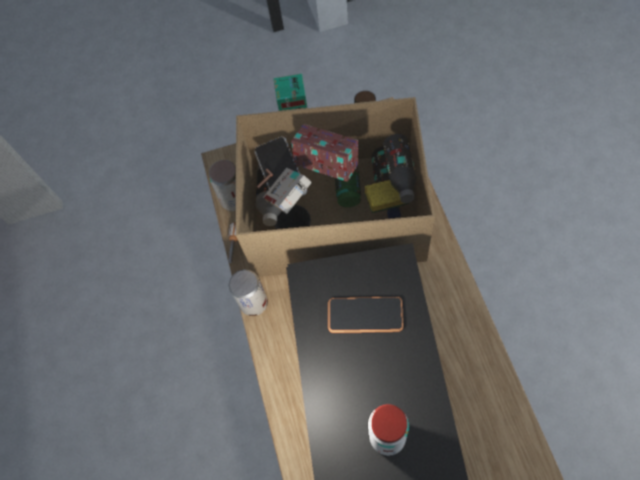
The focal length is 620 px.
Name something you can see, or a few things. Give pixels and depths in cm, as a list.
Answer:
- sponge (382, 196): 135.8 cm
- box (325, 152): 130.3 cm

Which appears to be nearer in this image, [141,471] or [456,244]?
[456,244]

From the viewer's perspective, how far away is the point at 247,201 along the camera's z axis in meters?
1.403

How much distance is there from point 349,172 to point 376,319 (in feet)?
1.101

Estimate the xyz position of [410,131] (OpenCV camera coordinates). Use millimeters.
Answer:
(215, -258, 1467)

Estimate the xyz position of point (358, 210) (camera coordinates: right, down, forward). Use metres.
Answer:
(0.093, -0.071, 1.494)

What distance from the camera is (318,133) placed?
1334 mm

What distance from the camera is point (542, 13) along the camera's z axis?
2943mm

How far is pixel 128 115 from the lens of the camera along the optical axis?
2.886 m

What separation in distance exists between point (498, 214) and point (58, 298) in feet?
5.959

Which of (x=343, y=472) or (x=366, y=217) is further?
(x=366, y=217)

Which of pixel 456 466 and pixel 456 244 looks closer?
pixel 456 466

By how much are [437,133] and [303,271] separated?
1.630m

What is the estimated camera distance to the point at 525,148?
8.616 ft

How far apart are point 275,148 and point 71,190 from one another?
1657mm

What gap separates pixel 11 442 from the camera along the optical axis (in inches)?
89.25

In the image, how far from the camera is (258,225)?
1.499 meters

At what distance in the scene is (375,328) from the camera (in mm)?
1182
